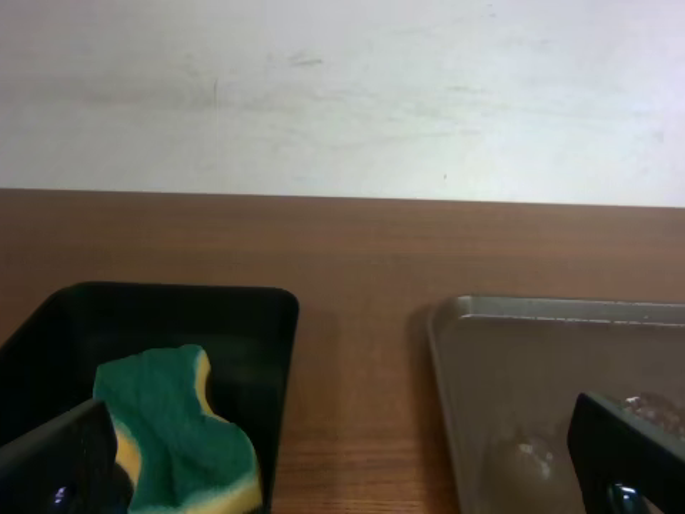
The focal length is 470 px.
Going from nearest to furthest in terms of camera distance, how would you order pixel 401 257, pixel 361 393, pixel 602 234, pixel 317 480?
pixel 317 480, pixel 361 393, pixel 401 257, pixel 602 234

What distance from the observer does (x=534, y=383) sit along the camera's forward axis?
0.339 m

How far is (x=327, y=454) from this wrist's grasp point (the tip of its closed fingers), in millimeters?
206

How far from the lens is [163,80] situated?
0.552 metres

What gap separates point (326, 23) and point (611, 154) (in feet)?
1.317

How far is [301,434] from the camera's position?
0.295m

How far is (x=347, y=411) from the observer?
1.025ft

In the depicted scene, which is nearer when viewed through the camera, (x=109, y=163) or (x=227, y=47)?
(x=227, y=47)

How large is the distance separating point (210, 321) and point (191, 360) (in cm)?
7.0

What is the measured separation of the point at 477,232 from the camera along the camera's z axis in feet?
1.810

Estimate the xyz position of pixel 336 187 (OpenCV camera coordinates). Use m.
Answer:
(-0.009, -0.093, 0.623)

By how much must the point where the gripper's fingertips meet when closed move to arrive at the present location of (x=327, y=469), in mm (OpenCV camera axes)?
(-9, 92, 179)

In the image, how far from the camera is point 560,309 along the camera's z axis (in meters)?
0.408

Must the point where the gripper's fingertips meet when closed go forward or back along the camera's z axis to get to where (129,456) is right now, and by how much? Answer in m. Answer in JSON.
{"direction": "forward", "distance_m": 0.146}

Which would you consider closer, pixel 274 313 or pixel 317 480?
pixel 317 480

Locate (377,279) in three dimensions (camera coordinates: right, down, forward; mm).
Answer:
(34, 22, 457)

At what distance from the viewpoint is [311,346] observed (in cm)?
36.8

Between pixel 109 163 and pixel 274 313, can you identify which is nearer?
pixel 274 313

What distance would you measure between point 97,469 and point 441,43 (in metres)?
0.553

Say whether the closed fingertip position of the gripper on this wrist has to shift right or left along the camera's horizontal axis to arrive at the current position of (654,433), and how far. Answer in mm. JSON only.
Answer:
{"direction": "right", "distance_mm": 53}

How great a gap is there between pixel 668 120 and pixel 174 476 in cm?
66.8

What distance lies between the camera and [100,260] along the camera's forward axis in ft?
1.543

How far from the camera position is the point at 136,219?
1.816ft

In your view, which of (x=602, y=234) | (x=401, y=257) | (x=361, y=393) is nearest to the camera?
(x=361, y=393)

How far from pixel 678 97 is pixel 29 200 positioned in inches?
32.56

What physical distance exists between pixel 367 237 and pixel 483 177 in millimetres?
199

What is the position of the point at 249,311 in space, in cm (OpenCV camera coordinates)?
(-7.3, 4.3, 36.3)
